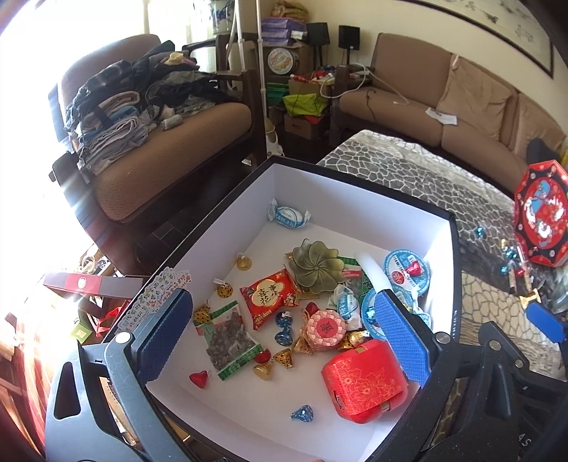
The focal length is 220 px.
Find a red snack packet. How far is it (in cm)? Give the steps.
Location: (275, 291)
Edges: (248, 309), (296, 287)
Size in pixels = √((296 − 248)² + (309 − 287)²) = 53 px
Actual size ≈ 6.5 cm
Distance = focal length × actual size ÷ size in pixels = 220 × 6.5 ÷ 53 = 27.0 cm
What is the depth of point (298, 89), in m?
1.28
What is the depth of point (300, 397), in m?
0.19
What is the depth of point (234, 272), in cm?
31.4
